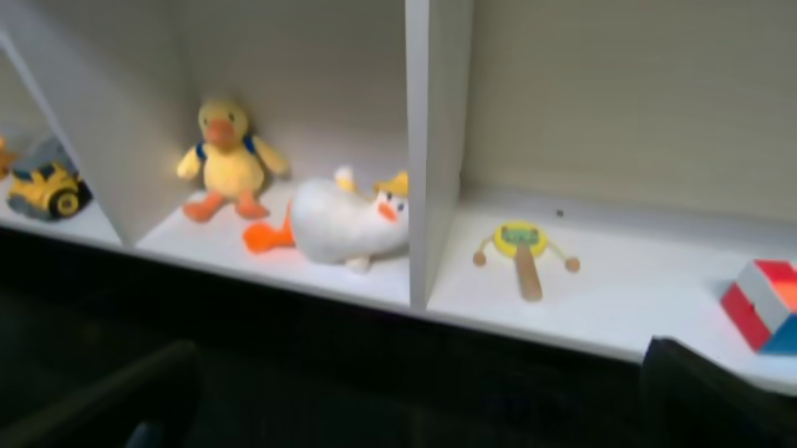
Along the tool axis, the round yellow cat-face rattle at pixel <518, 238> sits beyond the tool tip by 28 cm.
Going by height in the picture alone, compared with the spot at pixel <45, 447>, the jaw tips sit higher.
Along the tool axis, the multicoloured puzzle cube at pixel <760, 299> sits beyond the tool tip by 17 cm.
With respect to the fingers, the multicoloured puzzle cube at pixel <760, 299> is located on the right.
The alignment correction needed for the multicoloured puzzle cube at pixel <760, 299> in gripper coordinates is 27 cm to the right and 11 cm down.
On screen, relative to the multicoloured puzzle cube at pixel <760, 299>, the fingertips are lower.
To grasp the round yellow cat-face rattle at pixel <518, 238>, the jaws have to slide right.
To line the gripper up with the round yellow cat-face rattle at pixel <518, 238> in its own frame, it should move 12 cm to the right and 12 cm down.
